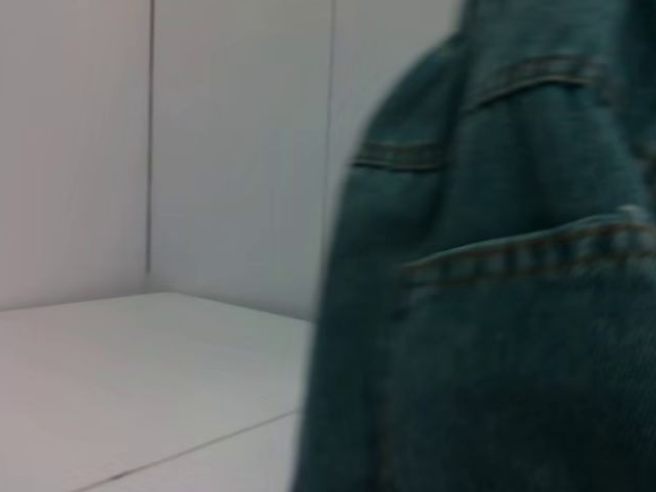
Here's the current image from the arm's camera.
Query: Given point <281, 452> and point <278, 333>, return the one closer to the camera.
Result: point <281, 452>
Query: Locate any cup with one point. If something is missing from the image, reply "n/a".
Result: n/a
Query: Where in the image can you see a white wall? If something is missing from the image, reply "n/a".
Result: <235, 151>
Query: depth from camera for point <23, 135>
Use centimetres.
Result: 95.3 cm
